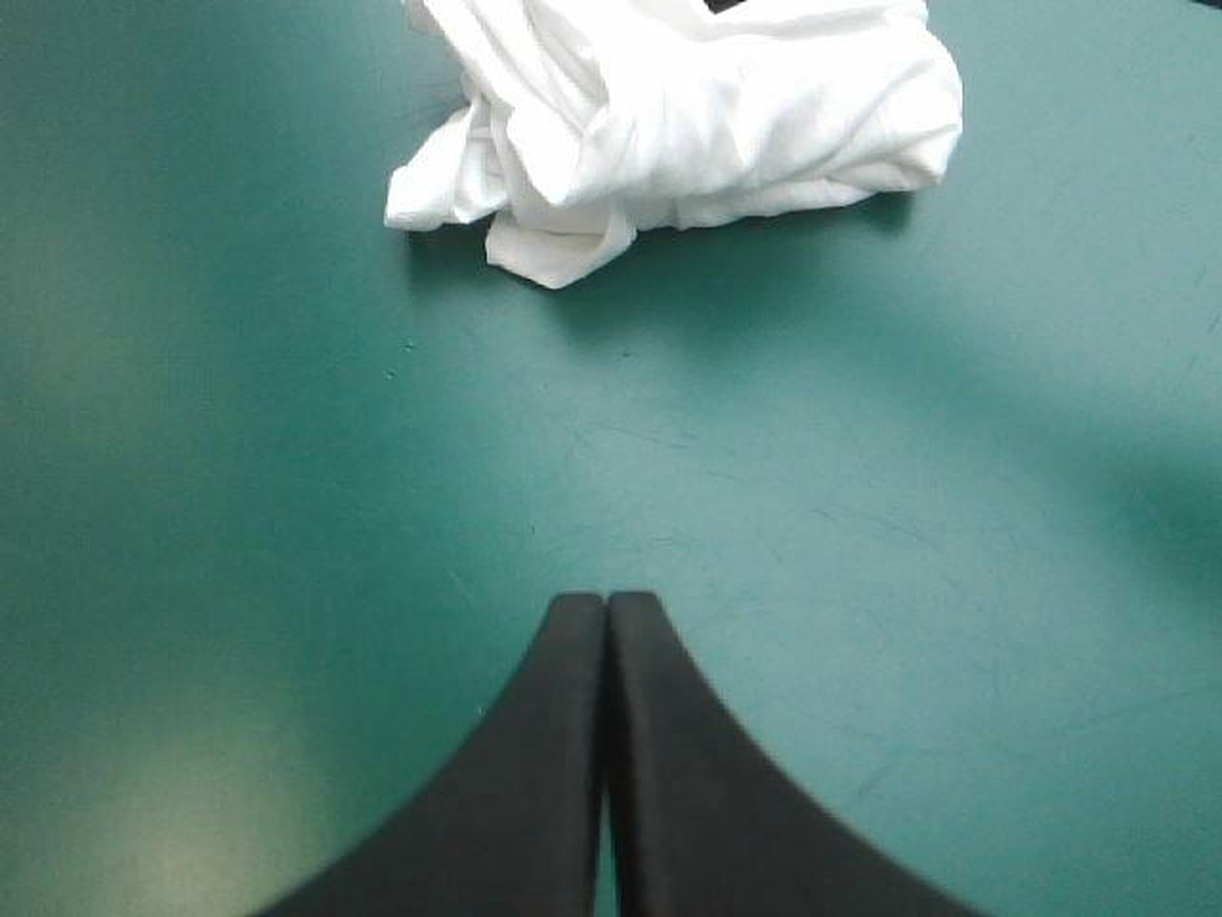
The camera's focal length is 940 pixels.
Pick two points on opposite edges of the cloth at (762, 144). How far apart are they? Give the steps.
Real span ≈ 21.6 cm
Edge pixels: (424, 144), (953, 144)
Span in the image = 953 - 424 = 529 px
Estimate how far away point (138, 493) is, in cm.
36.7
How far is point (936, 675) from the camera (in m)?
0.349
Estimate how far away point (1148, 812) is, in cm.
33.6
